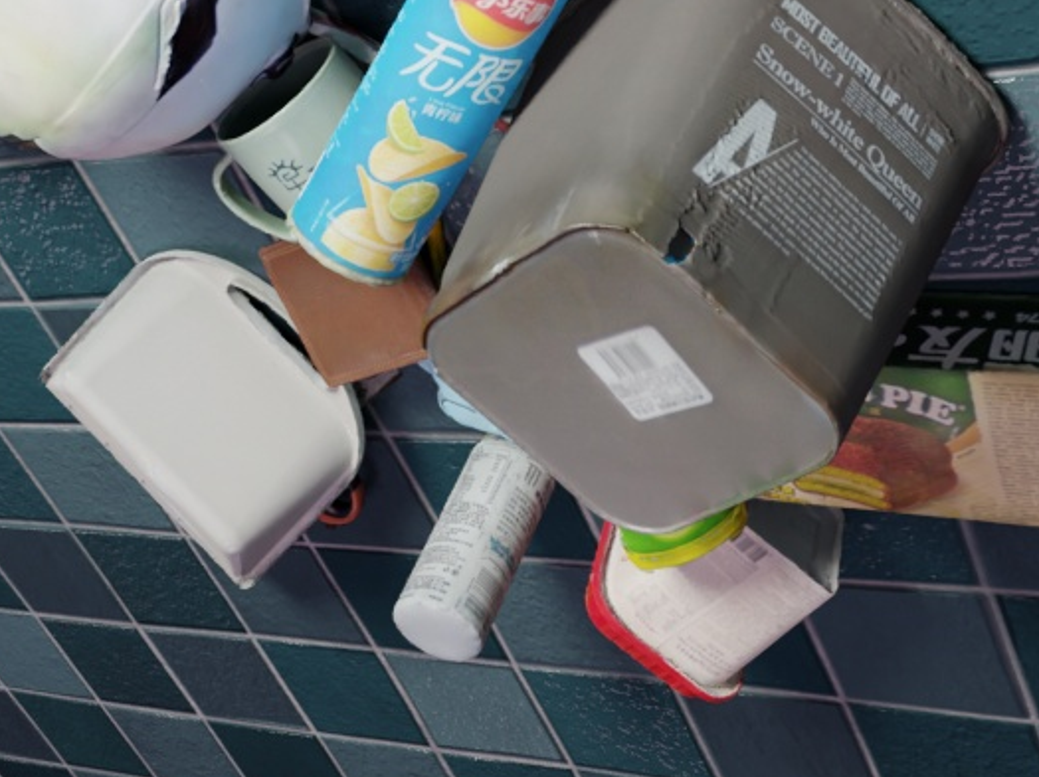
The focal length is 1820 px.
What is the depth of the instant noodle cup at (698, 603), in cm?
108.7
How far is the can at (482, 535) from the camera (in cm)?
114.0
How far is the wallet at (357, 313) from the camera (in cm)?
109.5
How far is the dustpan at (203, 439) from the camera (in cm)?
125.7
